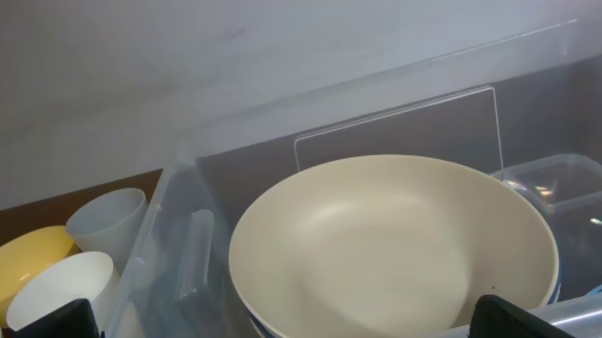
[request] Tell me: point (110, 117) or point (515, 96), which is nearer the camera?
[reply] Point (515, 96)
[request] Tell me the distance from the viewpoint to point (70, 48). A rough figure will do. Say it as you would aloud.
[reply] Fifty-five centimetres
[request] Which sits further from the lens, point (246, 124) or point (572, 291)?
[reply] Point (246, 124)
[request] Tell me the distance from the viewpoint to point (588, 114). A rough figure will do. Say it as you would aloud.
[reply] Thirty-seven centimetres
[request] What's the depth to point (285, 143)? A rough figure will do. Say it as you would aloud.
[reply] Thirty-six centimetres
